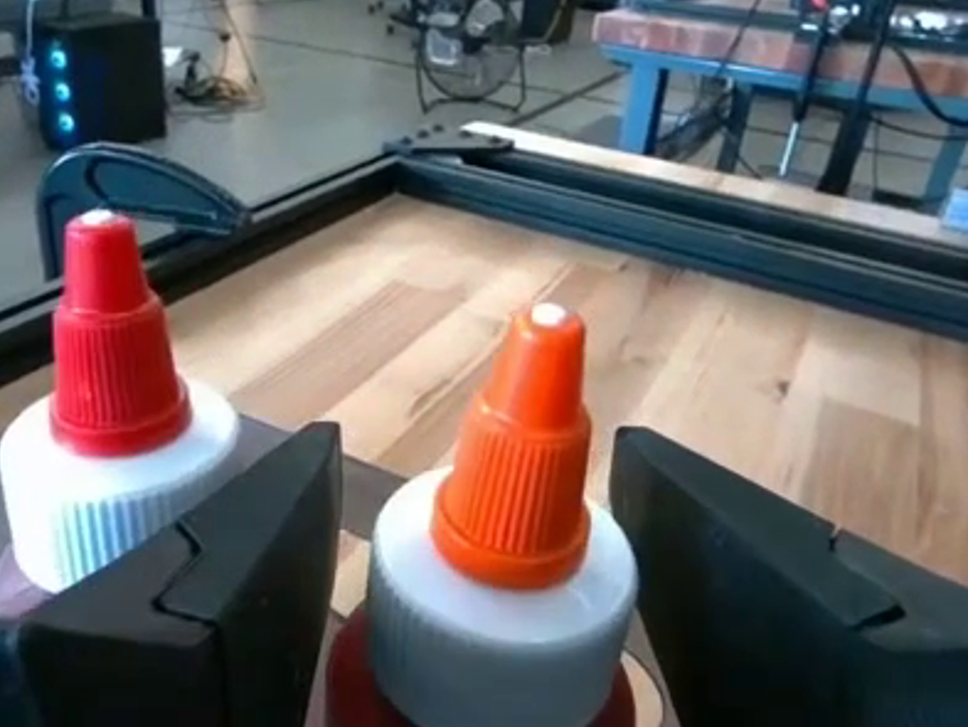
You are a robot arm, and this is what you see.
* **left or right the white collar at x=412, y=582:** Left.
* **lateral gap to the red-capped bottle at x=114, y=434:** 5 cm to the left.
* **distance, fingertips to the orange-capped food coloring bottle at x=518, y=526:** 3 cm.
